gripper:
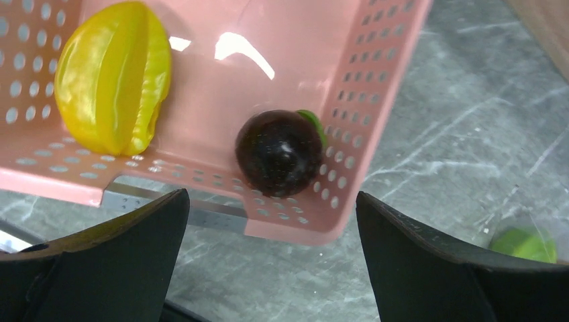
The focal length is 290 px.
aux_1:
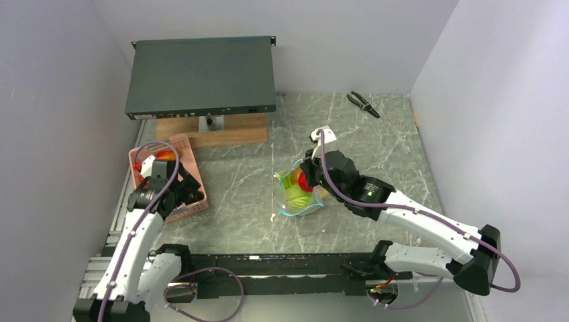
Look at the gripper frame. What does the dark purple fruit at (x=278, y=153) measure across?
~61 mm.

